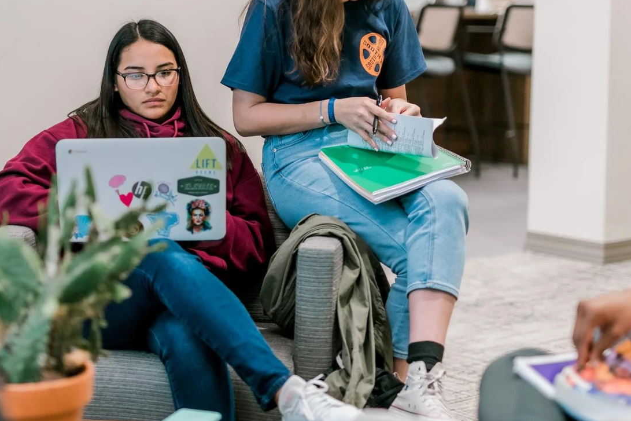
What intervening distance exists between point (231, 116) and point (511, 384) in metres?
2.29

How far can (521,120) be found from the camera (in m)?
7.80

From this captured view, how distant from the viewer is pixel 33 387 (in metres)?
1.27

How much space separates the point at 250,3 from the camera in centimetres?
276

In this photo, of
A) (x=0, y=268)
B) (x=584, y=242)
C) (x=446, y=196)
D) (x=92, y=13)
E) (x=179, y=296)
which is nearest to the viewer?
(x=0, y=268)

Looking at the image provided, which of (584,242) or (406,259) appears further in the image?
(584,242)

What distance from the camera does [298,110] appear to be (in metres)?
2.68

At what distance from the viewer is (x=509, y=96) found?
24.1 feet

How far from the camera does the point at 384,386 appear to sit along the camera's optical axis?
2297 mm

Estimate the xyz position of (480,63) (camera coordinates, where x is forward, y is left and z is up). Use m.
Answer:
(7.41, -1.09, 0.98)

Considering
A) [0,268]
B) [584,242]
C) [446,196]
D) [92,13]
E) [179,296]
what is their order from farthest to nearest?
[584,242] > [92,13] > [446,196] > [179,296] > [0,268]

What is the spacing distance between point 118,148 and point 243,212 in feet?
1.44

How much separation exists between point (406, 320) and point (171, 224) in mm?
563

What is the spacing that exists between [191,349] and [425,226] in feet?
2.09

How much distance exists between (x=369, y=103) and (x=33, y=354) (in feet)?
4.80

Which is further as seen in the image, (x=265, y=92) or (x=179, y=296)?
(x=265, y=92)

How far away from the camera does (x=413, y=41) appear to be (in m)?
2.91

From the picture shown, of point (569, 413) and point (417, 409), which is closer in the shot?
point (569, 413)

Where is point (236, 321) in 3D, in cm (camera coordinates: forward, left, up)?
(207, 15, -21)

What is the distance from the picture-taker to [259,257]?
2.53m

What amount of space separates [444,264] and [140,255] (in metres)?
1.23

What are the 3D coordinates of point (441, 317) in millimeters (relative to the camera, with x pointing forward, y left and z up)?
(2392, -265, -226)

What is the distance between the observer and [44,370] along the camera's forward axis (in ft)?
4.33
